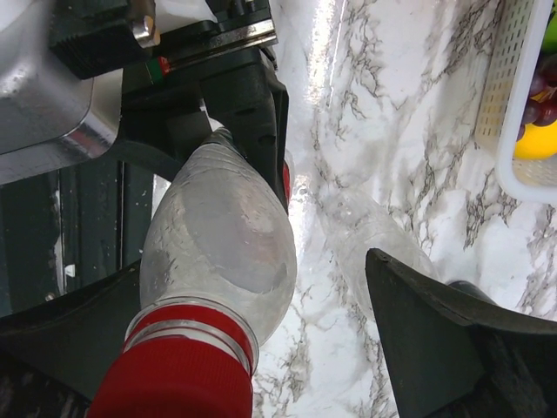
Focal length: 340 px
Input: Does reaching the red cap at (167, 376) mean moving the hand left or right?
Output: left
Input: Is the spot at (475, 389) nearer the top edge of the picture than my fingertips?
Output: no
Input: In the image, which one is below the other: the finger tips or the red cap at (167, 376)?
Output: the red cap at (167, 376)
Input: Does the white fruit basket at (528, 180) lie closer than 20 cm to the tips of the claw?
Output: no
